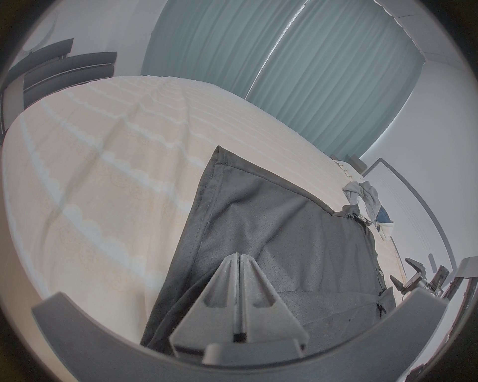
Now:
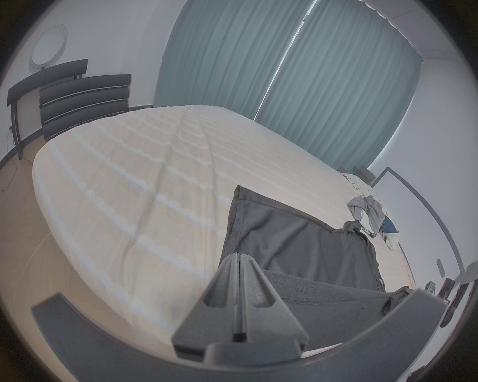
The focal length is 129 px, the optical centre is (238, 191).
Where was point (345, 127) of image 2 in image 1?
[340, 115]
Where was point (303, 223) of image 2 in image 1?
[302, 201]
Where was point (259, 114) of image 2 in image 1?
[251, 93]
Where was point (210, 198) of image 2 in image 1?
[175, 158]
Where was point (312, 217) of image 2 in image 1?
[311, 195]
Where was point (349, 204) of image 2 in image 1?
[344, 189]
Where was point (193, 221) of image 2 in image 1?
[144, 186]
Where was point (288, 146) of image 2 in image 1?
[280, 125]
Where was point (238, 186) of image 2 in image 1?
[218, 147]
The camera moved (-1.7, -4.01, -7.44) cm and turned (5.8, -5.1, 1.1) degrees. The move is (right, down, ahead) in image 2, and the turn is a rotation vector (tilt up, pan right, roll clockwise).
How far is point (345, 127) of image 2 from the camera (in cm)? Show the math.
Same point in image 1: (340, 115)
Lens distortion: too large to triangulate
Estimated depth ≈ 118.9 cm
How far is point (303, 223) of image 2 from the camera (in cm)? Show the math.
Same point in image 1: (302, 201)
Lens distortion: too large to triangulate
Estimated depth ≈ 30.2 cm
